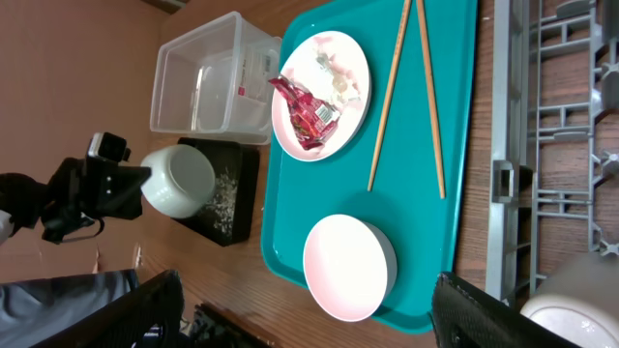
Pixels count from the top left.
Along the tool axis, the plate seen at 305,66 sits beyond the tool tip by 0.437 meters.
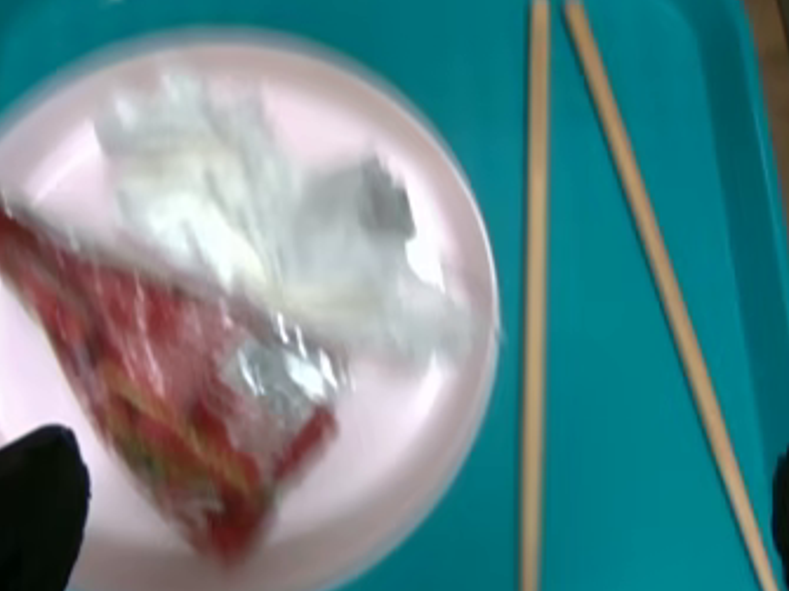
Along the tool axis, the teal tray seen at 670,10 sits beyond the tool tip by 0.248 meters.
